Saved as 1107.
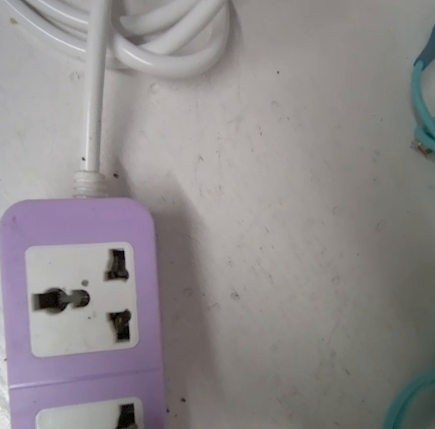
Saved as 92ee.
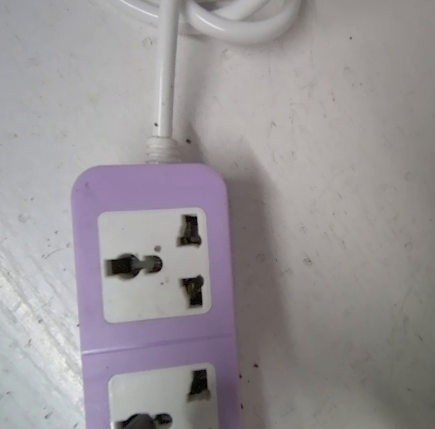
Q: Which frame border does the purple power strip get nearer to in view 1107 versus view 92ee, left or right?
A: left
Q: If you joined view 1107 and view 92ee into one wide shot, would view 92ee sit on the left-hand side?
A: yes
